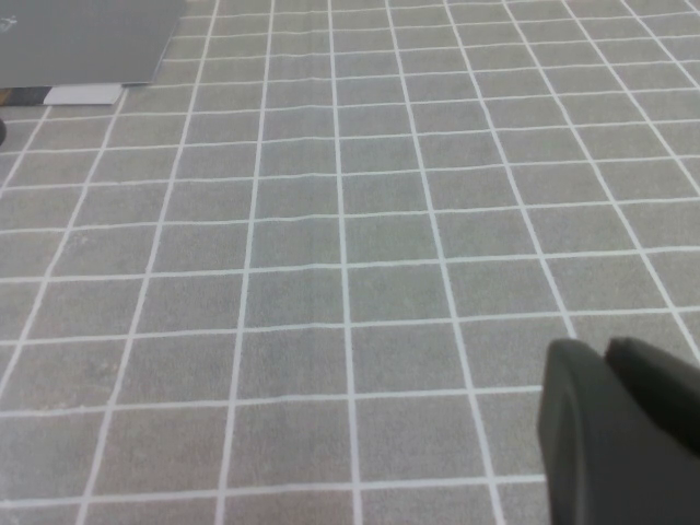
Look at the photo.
Of the spot at 108,260 and the spot at 293,131, nearest the camera position is the spot at 108,260.
In this image, the depth of the spot at 667,224 is roughly 35 cm.
The spot at 614,400 is at a depth of 9 cm.
In camera coordinates, the spot at 467,152 has a depth of 41 cm.
